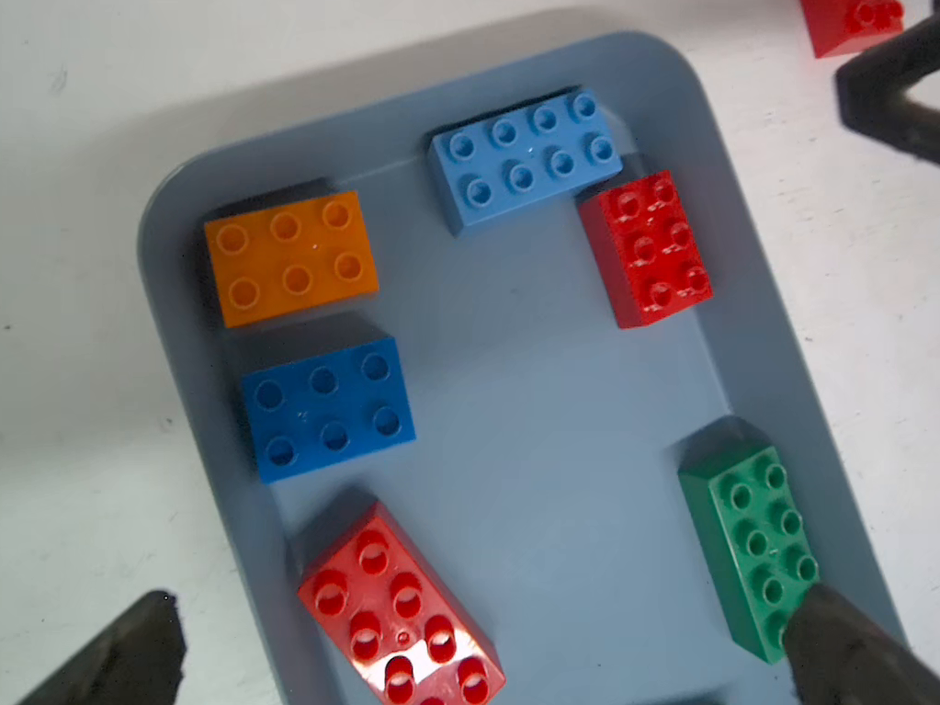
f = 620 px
To drag the long green brick near (754, 552) toward the middle of the image, which side of it do you hold, right or left? -> left
Is less or more of the long green brick near (754, 552) found on the photo's left half than on its right half? -> less
If a loop walks image rows from top to bottom, which of the dark blue brick near (329, 408) or the orange brick near (288, 256) does it hit first? -> the orange brick
To carry something from the long red brick near (401, 628) over to the short red brick near (647, 247), which direction in the camera image does the arm travel, right or left? -> right
